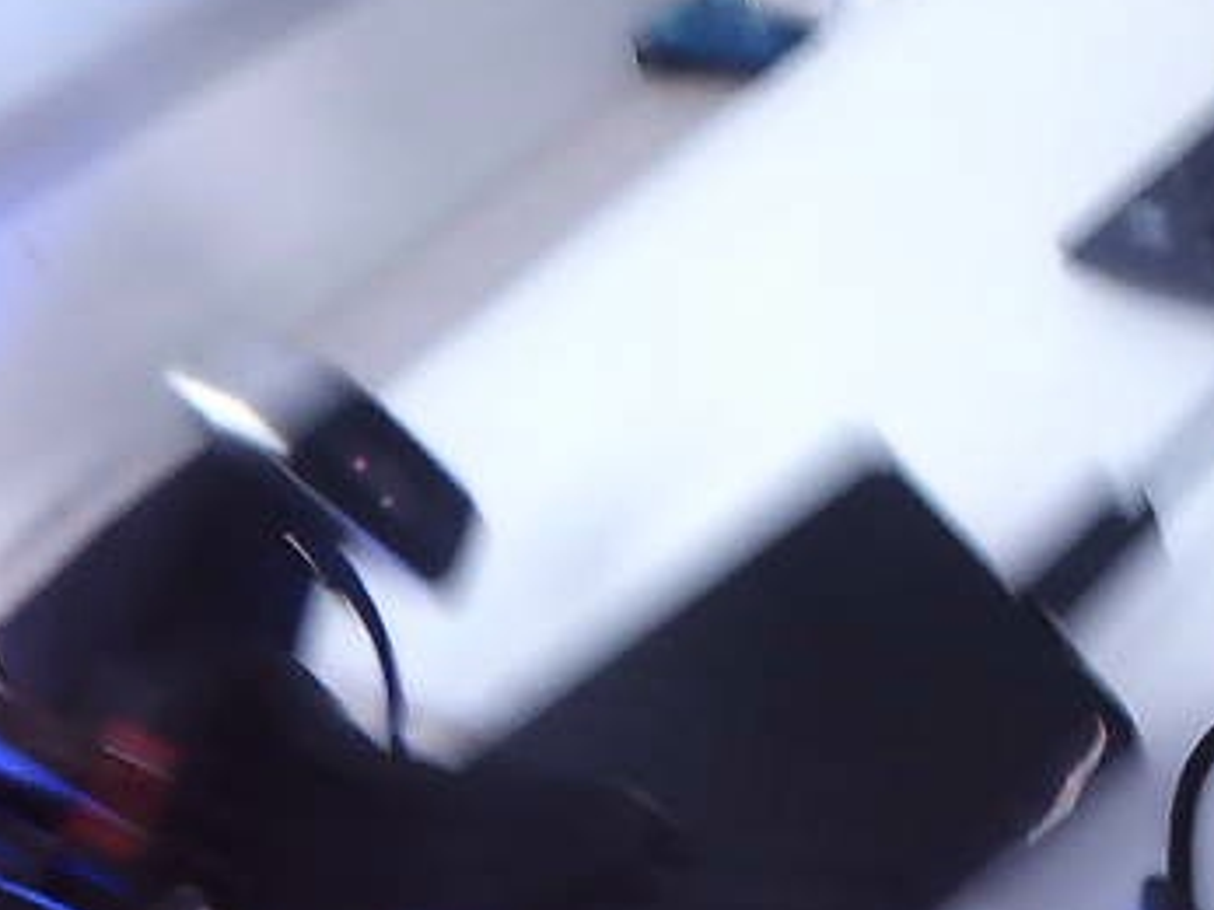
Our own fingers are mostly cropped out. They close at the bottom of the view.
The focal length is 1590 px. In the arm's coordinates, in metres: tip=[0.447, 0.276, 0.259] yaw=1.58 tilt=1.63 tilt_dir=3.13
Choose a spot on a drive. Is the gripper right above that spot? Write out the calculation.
Drive: at (781, 740)
Going straight down, the gripper lands: below the image
Gap right in the image ≈ -0.038 m
Gap up in the image ≈ 0.119 m
Image right, in the arm's axes = (cos(yaw), sin(yaw)) = (cos(1.58), sin(1.58)) = (-0.009, 1.000)
Image up, in the arm's axes = (-sin(yaw), cos(yaw)) = (-1.000, -0.009)
Move = gap right × image right + gap up × image up = -0.038 × (-0.009, 1.000) + 0.119 × (-1.000, -0.009) = (-0.119, -0.039) m
Target = tip + move = (0.447, 0.276) + (-0.119, -0.039) = (0.328, 0.237) m
Length of the move = √((-0.119)² + (-0.039)²) = 0.125 m
Lined up (within 0.02 m)? 0.125 ≥ 0.02, so no
